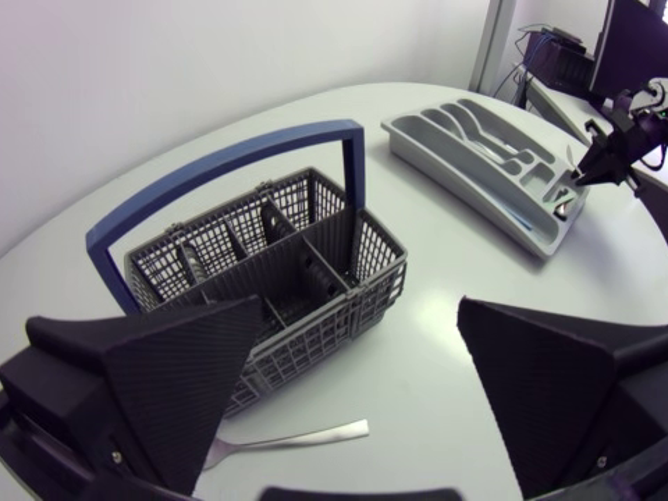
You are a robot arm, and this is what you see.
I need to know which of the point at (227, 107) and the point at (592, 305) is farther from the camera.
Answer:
The point at (227, 107).
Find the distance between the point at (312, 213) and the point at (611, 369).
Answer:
345 mm.
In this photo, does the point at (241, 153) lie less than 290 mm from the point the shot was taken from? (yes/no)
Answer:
Yes.
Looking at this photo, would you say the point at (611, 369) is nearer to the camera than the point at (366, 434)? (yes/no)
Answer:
Yes.
